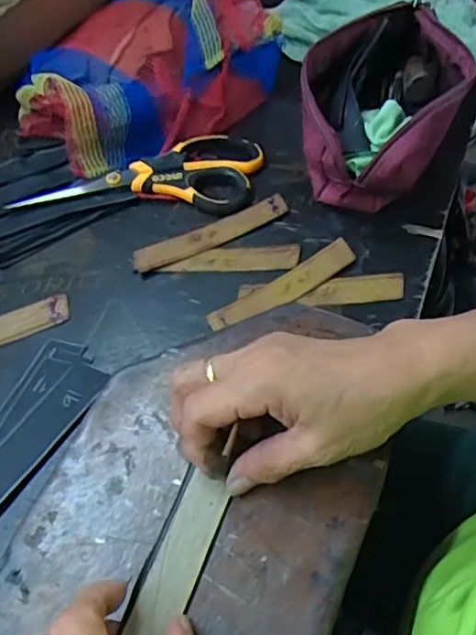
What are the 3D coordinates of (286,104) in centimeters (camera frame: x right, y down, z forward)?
(4.5, -19.2, 53.0)

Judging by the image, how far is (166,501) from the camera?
0.312 m

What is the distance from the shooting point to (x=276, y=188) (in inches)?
18.99

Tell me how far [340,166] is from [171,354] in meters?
0.189

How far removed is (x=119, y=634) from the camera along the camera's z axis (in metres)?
0.266

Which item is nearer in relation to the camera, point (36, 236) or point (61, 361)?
point (61, 361)

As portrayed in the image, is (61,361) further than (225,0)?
No

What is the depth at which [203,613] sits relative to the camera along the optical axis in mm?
278

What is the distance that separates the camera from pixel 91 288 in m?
0.429

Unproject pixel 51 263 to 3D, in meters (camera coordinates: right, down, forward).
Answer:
(-0.141, -0.041, 0.448)

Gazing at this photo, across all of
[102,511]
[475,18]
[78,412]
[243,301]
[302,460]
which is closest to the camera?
[302,460]

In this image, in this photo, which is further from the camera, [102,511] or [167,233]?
[167,233]

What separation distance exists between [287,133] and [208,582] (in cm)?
37.6

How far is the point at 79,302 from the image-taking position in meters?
0.422

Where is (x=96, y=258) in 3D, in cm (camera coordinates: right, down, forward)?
(-10.8, -4.4, 44.8)

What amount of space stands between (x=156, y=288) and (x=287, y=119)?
0.687ft

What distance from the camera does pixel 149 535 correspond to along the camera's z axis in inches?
11.87

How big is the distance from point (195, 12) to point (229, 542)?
44.9cm

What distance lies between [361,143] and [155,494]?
0.301m

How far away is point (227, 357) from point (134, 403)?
83mm

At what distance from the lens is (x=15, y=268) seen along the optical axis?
1.457 ft

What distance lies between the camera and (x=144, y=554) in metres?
0.296

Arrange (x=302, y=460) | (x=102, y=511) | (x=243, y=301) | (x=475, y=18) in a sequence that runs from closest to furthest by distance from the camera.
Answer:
(x=302, y=460), (x=102, y=511), (x=243, y=301), (x=475, y=18)
